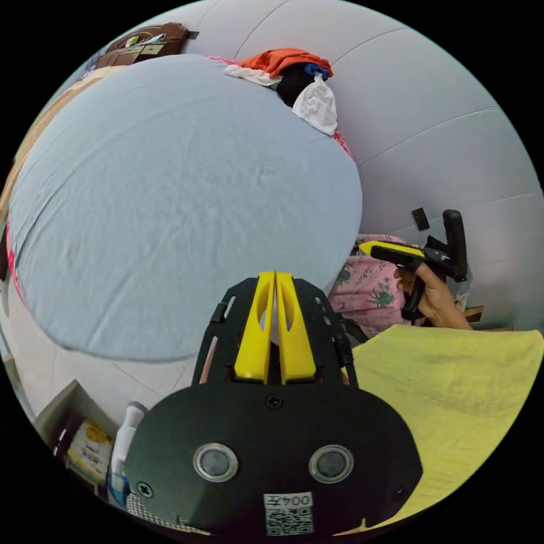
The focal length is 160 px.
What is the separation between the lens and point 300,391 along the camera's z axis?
49mm
